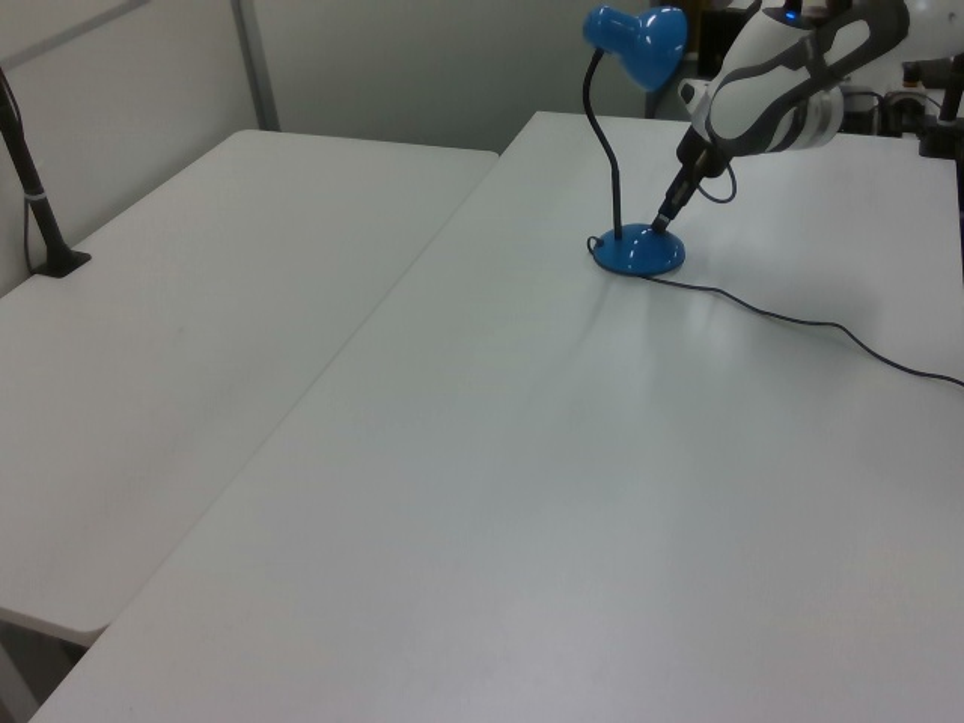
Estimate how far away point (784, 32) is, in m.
1.121
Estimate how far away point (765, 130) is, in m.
1.068
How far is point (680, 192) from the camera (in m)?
1.294
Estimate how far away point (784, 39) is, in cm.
112.5
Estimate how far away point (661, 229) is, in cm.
138.0
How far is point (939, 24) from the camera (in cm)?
93.5
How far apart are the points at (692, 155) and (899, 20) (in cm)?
36.1
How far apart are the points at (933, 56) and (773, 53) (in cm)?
20.7
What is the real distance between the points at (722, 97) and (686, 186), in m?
0.215
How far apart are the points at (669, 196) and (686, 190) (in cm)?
2.6
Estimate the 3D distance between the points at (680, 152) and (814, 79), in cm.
29.0
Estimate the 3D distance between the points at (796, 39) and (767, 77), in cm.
11.5
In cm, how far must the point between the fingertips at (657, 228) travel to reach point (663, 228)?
1.4
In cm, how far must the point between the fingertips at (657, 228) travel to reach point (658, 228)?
1.7
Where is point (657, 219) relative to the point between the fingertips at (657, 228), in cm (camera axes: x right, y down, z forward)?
-0.3, -1.1, -1.7
